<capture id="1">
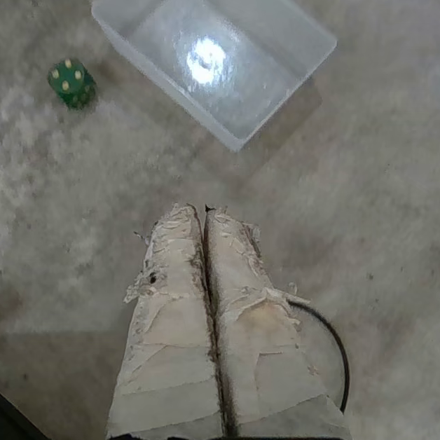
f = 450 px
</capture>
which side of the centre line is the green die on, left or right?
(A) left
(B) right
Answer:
A
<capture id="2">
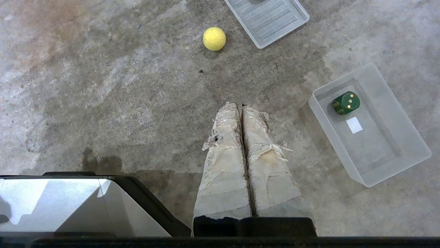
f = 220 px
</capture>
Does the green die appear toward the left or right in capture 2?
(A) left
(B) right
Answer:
B
